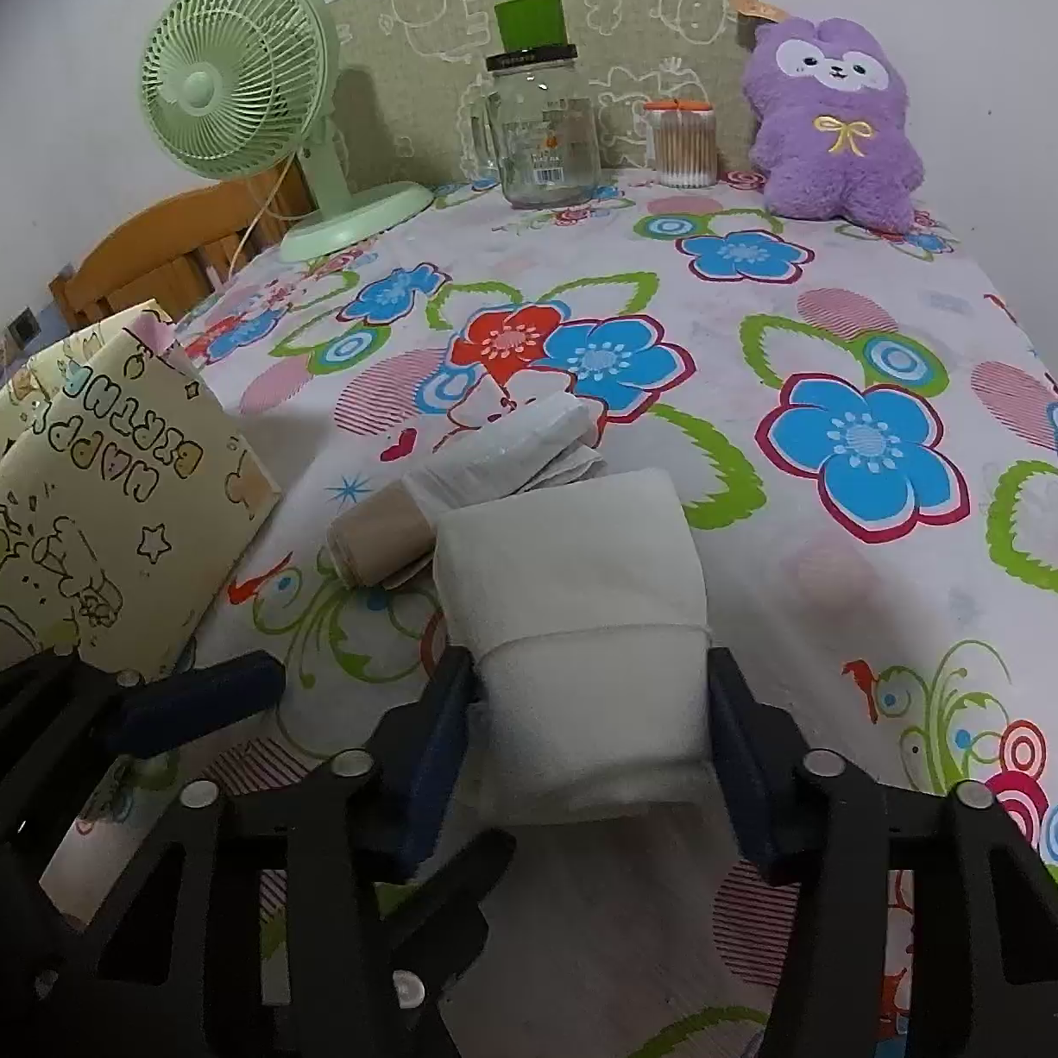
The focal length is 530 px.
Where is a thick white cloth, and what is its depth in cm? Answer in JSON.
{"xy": [574, 592], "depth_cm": 11.4}
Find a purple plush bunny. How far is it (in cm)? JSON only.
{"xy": [842, 129], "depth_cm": 26.9}
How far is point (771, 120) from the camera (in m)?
0.298
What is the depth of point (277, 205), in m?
0.512
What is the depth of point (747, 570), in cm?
14.7
